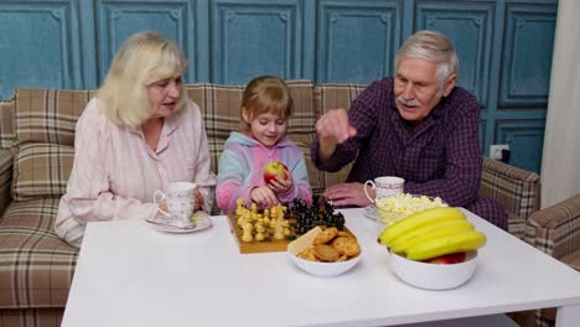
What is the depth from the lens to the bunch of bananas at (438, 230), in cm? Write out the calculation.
Opposite edges: (379, 243), (471, 223)
True span across the line of sight ≈ 18.7 cm
Apparent span = √((471 - 379)² + (243 - 223)²) = 94 px
Focal length ≈ 610 px
Distance = focal length · true span / apparent span = 610 · 18.7 / 94 = 121.4 cm
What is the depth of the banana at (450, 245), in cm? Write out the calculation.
Opposite edges: (406, 254), (485, 237)
True span across the line of sight ≈ 15.7 cm
Apparent span = √((485 - 406)² + (254 - 237)²) = 81 px
Distance = focal length · true span / apparent span = 610 · 15.7 / 81 = 118.2 cm
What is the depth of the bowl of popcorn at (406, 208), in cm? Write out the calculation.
Opposite edges: (377, 218), (440, 198)
True span across the line of sight ≈ 15.9 cm
Apparent span = √((440 - 377)² + (218 - 198)²) = 66 px
Distance = focal length · true span / apparent span = 610 · 15.9 / 66 = 147.0 cm
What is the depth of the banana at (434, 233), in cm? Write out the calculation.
Opposite edges: (388, 247), (468, 221)
True span across the line of sight ≈ 16.7 cm
Apparent span = √((468 - 388)² + (247 - 221)²) = 84 px
Distance = focal length · true span / apparent span = 610 · 16.7 / 84 = 121.3 cm
